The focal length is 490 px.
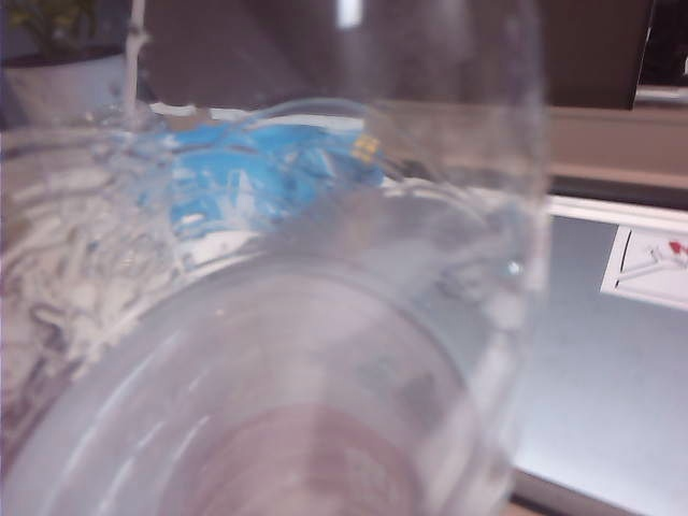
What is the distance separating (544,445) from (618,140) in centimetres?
37.5

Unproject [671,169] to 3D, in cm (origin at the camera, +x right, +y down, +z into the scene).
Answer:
(29.3, -8.0, 44.8)

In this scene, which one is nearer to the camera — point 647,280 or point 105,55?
point 647,280

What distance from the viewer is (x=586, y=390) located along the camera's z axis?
0.206 meters

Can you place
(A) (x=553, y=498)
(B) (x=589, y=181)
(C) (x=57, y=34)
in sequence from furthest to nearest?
(C) (x=57, y=34) → (B) (x=589, y=181) → (A) (x=553, y=498)

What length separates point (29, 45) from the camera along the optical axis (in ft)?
1.778

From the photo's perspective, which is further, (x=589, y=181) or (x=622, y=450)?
(x=589, y=181)

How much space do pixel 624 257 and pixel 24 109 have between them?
607 mm

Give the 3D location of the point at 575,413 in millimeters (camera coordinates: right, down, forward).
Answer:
(90, 63, 196)

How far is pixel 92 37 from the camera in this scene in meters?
0.558

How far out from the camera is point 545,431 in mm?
190

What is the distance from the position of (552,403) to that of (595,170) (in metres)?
0.351

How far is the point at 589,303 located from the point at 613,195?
0.225m

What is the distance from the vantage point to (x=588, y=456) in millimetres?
179

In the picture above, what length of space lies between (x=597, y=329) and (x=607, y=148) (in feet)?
0.968

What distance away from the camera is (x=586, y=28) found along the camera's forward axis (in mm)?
463

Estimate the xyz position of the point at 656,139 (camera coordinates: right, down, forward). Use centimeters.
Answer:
(27.7, -10.6, 44.5)

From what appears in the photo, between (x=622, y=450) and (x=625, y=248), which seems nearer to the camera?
(x=622, y=450)

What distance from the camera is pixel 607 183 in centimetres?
46.3

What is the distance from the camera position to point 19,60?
0.547 meters

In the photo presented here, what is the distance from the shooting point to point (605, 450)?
0.590 ft

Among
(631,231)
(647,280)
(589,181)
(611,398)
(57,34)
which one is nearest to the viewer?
(611,398)

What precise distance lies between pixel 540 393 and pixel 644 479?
0.048 meters
